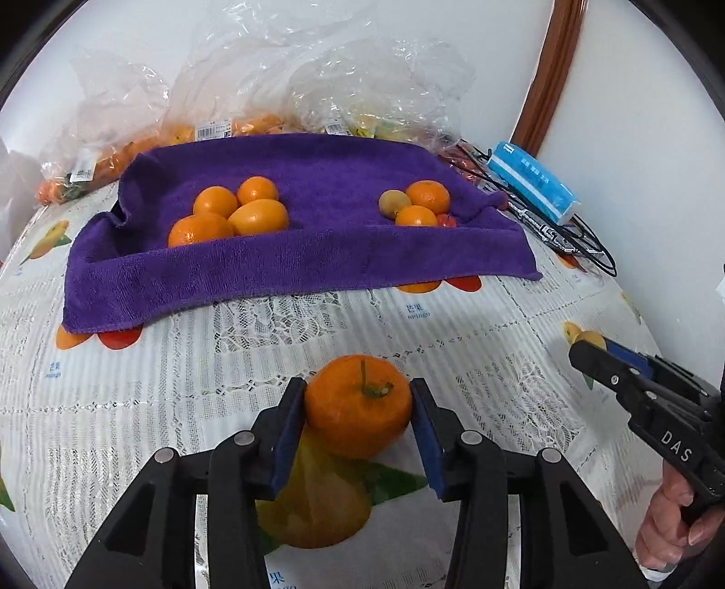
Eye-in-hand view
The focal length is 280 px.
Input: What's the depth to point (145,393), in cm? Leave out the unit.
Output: 10.5
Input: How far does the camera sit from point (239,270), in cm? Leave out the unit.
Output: 13.8
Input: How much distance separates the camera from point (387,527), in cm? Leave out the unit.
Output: 8.9
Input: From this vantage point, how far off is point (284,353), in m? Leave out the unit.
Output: 0.138
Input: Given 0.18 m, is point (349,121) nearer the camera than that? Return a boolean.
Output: false
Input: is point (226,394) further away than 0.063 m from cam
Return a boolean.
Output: true
